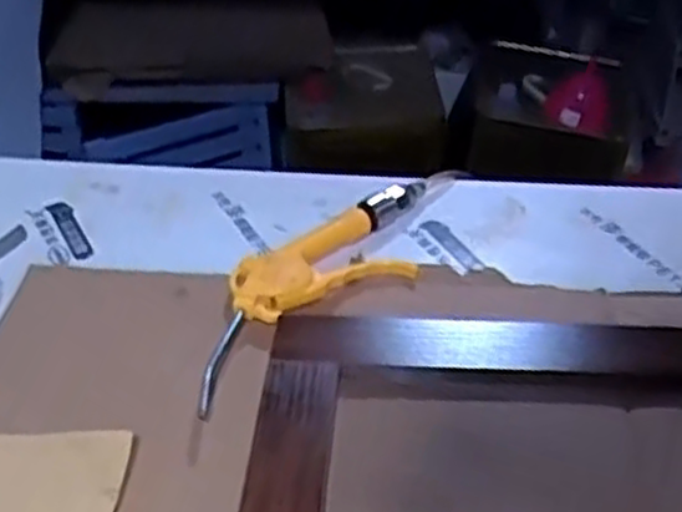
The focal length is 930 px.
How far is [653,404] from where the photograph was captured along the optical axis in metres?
0.570

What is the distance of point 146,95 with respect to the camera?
59.90 inches

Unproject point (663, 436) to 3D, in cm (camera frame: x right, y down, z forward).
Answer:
(19.9, 11.1, 55.9)

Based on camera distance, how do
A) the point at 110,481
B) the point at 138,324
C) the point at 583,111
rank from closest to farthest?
the point at 110,481
the point at 138,324
the point at 583,111

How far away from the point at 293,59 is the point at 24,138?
0.437 metres

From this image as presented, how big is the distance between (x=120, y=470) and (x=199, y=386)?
0.076m

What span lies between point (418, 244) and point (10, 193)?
0.341m

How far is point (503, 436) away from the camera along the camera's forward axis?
56.0 centimetres

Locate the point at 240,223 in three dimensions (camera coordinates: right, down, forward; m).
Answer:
(-0.080, -0.026, 0.760)

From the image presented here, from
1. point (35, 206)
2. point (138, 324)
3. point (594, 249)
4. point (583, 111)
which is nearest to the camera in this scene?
point (138, 324)

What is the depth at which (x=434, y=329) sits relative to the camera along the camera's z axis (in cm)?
61.5

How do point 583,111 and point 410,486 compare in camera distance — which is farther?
point 583,111

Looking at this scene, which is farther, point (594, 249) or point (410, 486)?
point (594, 249)

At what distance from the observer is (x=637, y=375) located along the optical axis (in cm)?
58.1

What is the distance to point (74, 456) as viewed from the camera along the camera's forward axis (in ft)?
1.757

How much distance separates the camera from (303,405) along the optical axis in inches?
22.45

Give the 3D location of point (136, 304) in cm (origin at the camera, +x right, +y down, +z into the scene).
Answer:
(-14.1, 3.4, 65.5)

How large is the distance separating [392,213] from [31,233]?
0.284m

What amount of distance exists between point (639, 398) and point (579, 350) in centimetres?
5.3

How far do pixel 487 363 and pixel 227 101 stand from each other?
0.968 metres

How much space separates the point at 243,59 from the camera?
1598 mm

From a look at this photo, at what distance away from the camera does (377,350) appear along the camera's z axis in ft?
2.037

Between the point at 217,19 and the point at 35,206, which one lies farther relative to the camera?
the point at 217,19
